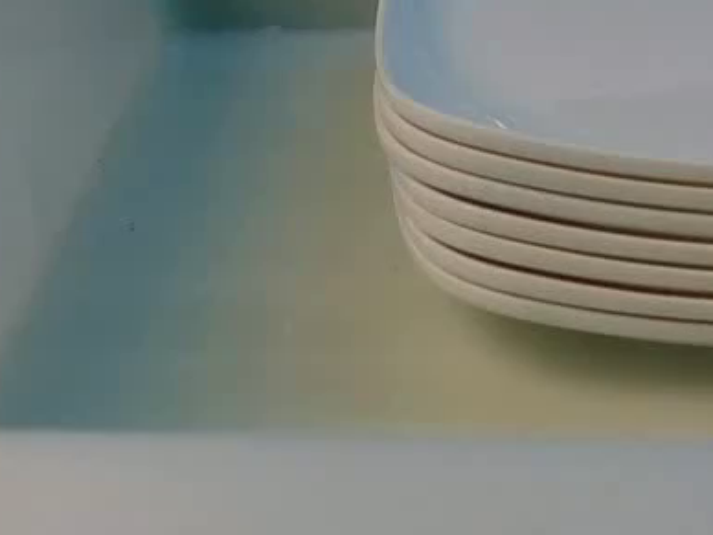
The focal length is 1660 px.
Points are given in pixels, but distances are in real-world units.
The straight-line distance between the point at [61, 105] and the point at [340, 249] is 9 centimeters.
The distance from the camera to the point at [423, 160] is 38 centimeters.
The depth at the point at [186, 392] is 41 centimeters.
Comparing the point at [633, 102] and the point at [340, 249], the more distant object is the point at [340, 249].
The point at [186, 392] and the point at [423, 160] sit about 9 centimeters from each other.
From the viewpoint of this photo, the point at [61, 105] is 49 centimeters away.
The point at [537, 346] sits 42 centimeters from the camera.
